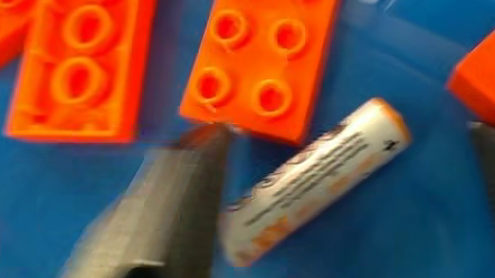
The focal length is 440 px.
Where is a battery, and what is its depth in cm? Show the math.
Location: (313, 179)
Opposite edges: (223, 248), (400, 114)
Apparent span = sqrt((400 - 223)^2 + (248 - 114)^2) = 222 px
Physical span: about 5.1 cm
Depth = focal length * physical span / apparent span = 440 * 5.1 / 222 = 10.1 cm
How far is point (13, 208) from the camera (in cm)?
12.0
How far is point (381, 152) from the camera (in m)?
0.099
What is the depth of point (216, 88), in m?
0.108
